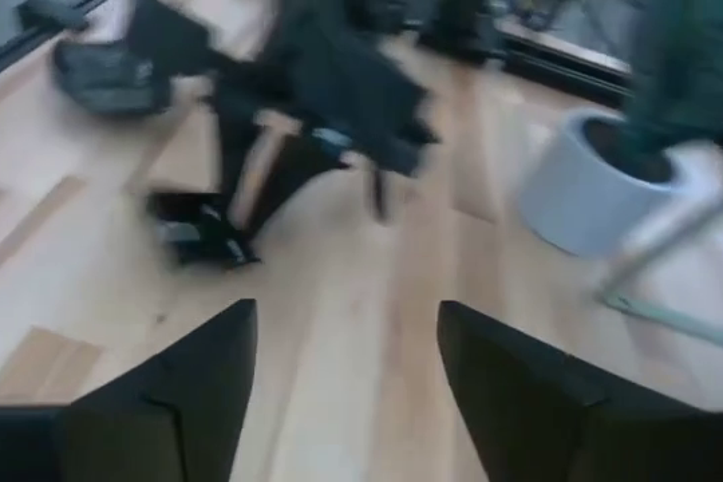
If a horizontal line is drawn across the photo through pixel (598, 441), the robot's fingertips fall above it.
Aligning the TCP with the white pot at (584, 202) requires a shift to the right.
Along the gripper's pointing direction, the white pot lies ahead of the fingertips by 21.2 cm.
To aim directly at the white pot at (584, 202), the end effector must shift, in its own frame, down.
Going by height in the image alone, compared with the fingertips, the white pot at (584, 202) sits higher.
